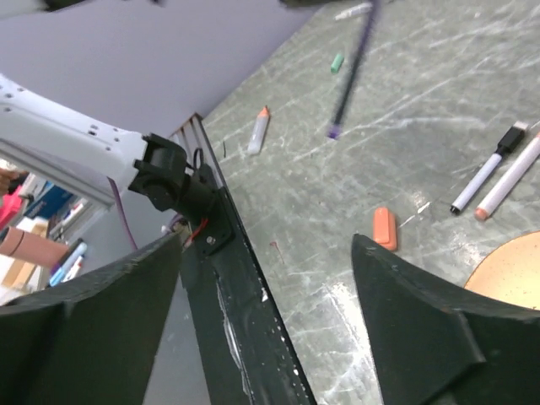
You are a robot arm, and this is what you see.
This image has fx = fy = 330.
What's the as-the-crow-flies distance from the point at [205, 341] to the point at [14, 377]?
A: 262 mm B: 401 mm
-> B
Estimate depth: the point at [14, 377].
A: 29 mm B: 61 mm
-> B
Judging from the image, how far is the point at [135, 99] from the point at [320, 138]?
A: 624 mm B: 435 mm
-> B
How much further from the lens than the point at [425, 130] is the point at [135, 99]?
A: 506 mm B: 108 mm C: 181 mm D: 302 mm
-> D
